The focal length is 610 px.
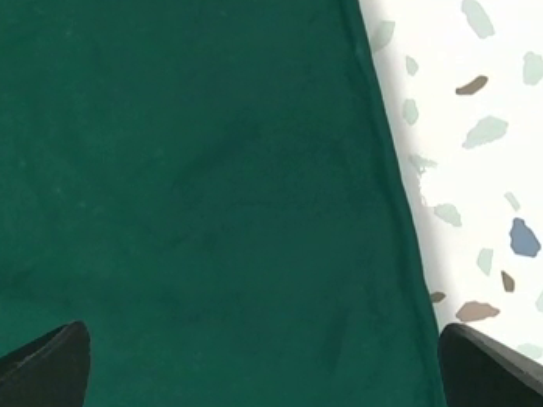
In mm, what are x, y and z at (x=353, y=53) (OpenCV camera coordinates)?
(36, -65, 277)

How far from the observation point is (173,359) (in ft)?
1.101

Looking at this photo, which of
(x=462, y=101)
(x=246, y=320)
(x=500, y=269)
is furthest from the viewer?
(x=246, y=320)

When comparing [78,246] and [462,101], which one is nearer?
[462,101]

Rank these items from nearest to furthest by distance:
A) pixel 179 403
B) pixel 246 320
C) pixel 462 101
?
pixel 462 101, pixel 246 320, pixel 179 403

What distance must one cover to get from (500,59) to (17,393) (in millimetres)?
241

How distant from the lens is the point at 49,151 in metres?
0.312

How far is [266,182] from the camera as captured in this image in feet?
0.983

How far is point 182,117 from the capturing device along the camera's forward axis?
0.297 meters

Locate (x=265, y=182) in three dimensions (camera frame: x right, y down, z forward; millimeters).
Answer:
(-3, -10, 300)

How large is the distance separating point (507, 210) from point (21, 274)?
0.256 meters

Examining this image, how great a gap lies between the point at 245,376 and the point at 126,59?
0.176m

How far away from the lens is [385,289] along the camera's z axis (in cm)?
30.5

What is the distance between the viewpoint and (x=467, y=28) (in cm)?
27.1

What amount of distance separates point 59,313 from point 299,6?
206 mm

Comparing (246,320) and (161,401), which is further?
(161,401)

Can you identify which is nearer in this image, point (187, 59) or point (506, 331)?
point (187, 59)

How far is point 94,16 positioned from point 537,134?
20.9cm

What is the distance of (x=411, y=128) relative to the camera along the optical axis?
0.286 m

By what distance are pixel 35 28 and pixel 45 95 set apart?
0.101ft

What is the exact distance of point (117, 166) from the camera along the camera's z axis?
309 mm

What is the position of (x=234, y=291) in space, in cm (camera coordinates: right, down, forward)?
(-2.0, 4.6, 31.9)

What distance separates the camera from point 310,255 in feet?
1.007
